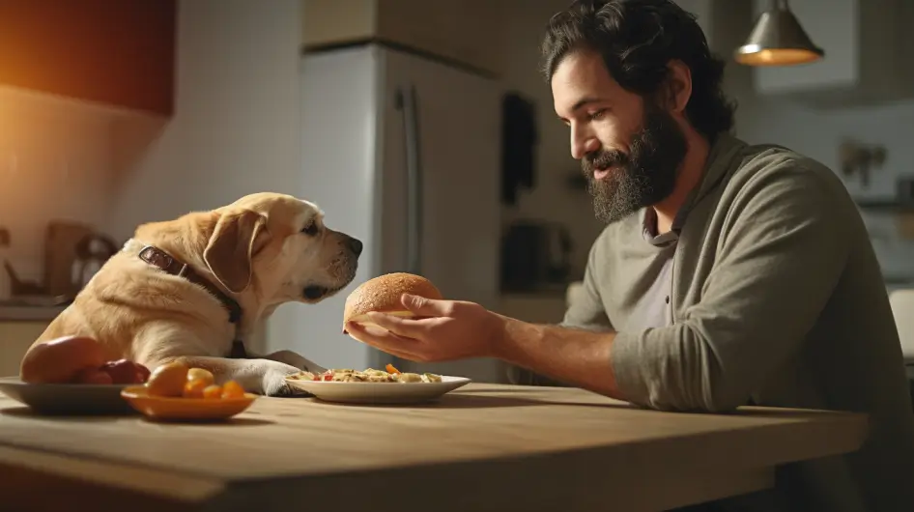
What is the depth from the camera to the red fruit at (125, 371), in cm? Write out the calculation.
Opposite edges: (102, 370), (148, 370)
Real size across the line of sight ~ 5.8 cm
Size in the image = 148 - 102 = 46 px
Focal length ~ 1000 px
Distance from the camera = focal length * real size / size in the image = 1000 * 5.8 / 46 = 126.1 cm
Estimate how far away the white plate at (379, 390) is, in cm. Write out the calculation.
Opposite edges: (291, 386), (468, 383)
Real size across the line of sight ~ 25.2 cm
Size in the image = sqrt((468 - 291)**2 + (386 - 383)**2) = 177 px
Distance from the camera = focal length * real size / size in the image = 1000 * 25.2 / 177 = 142.4 cm
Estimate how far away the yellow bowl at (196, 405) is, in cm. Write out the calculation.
Opposite edges: (120, 395), (251, 404)
Real size across the line of sight ~ 14.4 cm
Size in the image = sqrt((251 - 120)**2 + (404 - 395)**2) = 131 px
Distance from the camera = focal length * real size / size in the image = 1000 * 14.4 / 131 = 109.9 cm
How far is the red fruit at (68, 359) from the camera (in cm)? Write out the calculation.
Opposite edges: (21, 362), (106, 359)
Real size across the line of sight ~ 10.2 cm
Size in the image = sqrt((106 - 21)**2 + (362 - 359)**2) = 85 px
Distance from the camera = focal length * real size / size in the image = 1000 * 10.2 / 85 = 120.0 cm
